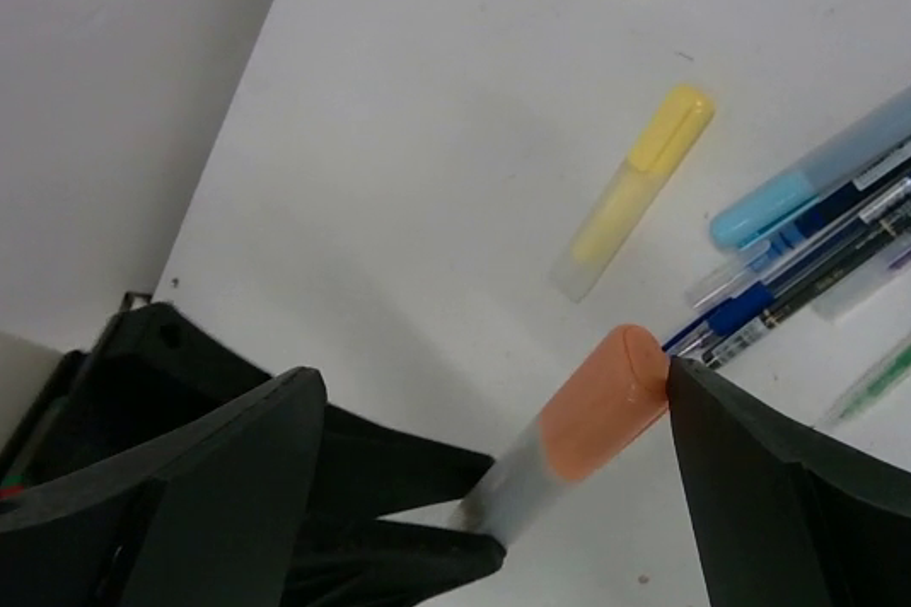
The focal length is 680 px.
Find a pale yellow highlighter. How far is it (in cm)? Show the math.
Pixel: (683, 115)
Edges: (564, 292), (698, 93)
Size in pixels = √((698 - 564)² + (292 - 93)²) = 240 px
Real size ≈ 12.0 cm
Distance = focal length · real size / size in pixels = 680 · 12.0 / 240 = 34.0 cm
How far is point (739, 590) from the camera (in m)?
0.103
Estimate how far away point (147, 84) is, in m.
0.599
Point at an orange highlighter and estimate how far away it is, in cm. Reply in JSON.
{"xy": [611, 399], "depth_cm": 16.1}
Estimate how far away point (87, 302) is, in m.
0.669
